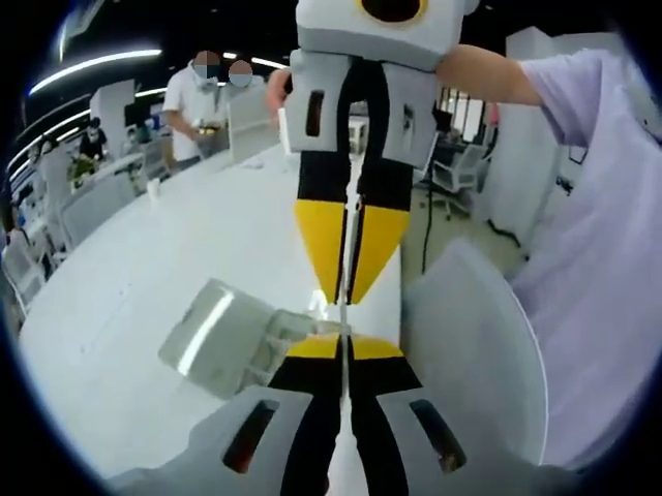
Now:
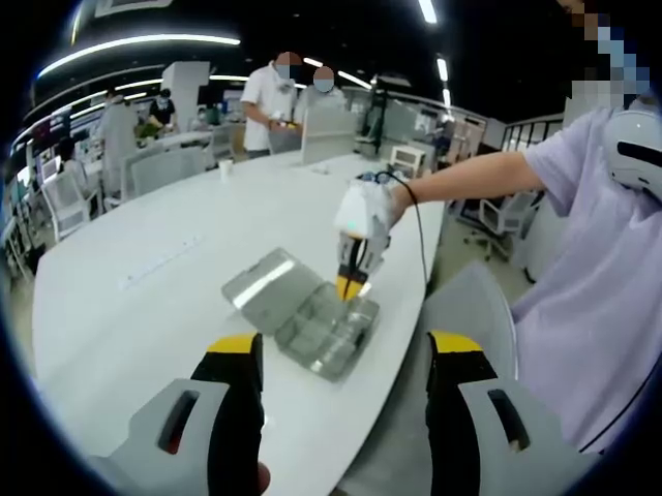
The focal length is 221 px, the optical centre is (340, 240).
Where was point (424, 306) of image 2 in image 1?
[405, 303]
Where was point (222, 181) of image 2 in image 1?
[152, 205]
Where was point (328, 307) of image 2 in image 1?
[289, 343]
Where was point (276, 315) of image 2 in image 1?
[231, 371]
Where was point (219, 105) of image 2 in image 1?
[149, 122]
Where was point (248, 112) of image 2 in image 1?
[172, 120]
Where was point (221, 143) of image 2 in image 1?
[154, 160]
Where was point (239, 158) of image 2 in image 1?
[172, 172]
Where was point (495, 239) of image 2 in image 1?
[452, 197]
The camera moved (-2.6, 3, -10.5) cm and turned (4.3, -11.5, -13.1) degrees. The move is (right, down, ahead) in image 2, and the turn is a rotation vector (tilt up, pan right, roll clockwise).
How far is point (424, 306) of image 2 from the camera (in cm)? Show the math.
Match in image 1: (405, 303)
Lens distortion: too large to triangulate
Estimated depth: about 46.2 cm
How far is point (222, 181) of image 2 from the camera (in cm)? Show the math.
Match in image 1: (152, 205)
Lens distortion: too large to triangulate
Estimated depth: about 92.9 cm
